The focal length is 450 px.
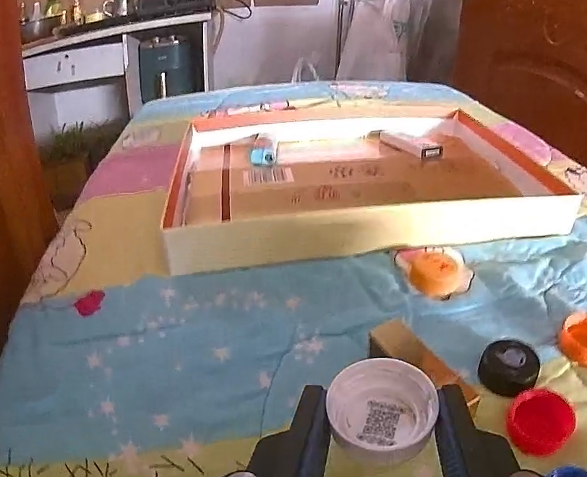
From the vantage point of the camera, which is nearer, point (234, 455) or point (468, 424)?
point (468, 424)

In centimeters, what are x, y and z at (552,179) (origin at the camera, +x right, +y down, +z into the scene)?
(21.0, -5.4, 31.9)

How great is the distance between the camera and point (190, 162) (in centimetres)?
40.6

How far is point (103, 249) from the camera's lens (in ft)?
0.99

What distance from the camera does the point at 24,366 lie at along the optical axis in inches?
8.12

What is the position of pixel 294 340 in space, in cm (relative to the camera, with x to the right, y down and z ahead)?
(0.0, 5.1, 22.2)

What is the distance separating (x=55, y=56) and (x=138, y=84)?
395 millimetres

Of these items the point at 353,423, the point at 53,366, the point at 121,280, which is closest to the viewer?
the point at 353,423

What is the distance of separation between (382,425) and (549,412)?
10.4 cm

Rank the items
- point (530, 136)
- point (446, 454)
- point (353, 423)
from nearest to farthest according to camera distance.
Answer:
point (446, 454), point (353, 423), point (530, 136)

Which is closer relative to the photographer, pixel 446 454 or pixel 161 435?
pixel 446 454

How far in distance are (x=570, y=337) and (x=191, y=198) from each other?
0.28 meters

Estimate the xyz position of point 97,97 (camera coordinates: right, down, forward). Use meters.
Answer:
(-0.935, -0.663, 1.867)

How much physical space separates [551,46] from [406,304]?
80.9 centimetres

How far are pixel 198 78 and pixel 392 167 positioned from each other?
5.210 ft

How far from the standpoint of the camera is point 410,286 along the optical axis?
0.833 ft

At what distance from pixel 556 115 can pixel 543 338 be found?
756 millimetres

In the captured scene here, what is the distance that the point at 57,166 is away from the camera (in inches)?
68.94

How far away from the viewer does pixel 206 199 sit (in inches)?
13.56

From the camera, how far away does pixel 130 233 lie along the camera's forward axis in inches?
12.53

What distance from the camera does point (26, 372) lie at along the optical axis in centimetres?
20.3

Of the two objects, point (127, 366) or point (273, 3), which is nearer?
point (127, 366)

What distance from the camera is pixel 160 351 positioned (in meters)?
0.22
